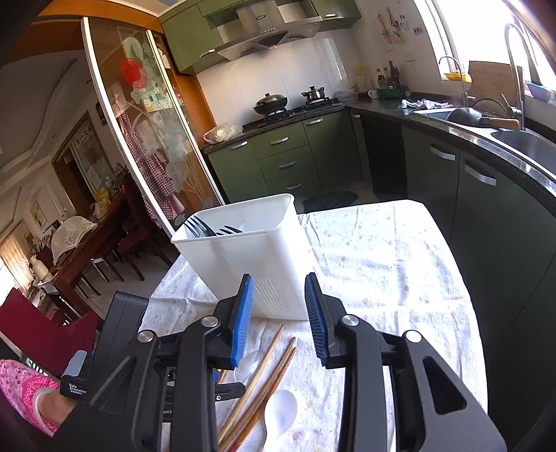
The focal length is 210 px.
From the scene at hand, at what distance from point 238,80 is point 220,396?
7.758 feet

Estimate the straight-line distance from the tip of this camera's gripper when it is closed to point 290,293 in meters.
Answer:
0.10

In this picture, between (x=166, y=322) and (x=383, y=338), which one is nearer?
(x=383, y=338)

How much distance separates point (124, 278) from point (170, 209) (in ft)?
5.03

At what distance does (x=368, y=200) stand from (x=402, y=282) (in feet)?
5.07

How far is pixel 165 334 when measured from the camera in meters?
0.31

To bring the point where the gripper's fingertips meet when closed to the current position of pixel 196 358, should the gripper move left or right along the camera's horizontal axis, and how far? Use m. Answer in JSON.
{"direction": "left", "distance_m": 0.027}

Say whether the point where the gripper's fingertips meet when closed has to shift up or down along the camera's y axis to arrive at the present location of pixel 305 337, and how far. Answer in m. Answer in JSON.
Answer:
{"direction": "down", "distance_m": 0.098}

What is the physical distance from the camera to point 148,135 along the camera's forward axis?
42.39 inches

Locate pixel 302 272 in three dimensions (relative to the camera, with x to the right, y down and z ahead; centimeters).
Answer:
(2.7, 4.4, 21.7)

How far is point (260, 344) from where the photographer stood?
25.4 cm

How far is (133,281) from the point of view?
189.4 centimetres

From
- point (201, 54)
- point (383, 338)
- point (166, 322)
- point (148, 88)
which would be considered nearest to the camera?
point (383, 338)

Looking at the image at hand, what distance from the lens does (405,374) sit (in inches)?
1.99

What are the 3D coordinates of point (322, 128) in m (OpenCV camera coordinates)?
(0.371, -0.818, 1.565)

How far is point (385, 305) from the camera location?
23.6 cm

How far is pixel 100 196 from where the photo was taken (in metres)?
1.77

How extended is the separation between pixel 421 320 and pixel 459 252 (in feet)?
1.86

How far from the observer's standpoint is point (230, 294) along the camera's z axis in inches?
10.41

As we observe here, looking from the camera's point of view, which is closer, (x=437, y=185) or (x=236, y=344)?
(x=236, y=344)

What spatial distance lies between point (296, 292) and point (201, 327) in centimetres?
16.1

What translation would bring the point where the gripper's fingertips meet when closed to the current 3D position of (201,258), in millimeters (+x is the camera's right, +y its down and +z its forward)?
(-85, -4, 98)

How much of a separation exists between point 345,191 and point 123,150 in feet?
5.79

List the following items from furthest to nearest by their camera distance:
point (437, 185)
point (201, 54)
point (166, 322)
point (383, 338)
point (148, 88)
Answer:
point (201, 54) > point (148, 88) > point (437, 185) > point (166, 322) > point (383, 338)

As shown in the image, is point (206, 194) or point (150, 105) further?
point (206, 194)

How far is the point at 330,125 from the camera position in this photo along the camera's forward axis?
1544mm

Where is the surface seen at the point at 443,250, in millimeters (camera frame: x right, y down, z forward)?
(259, 33, 256)
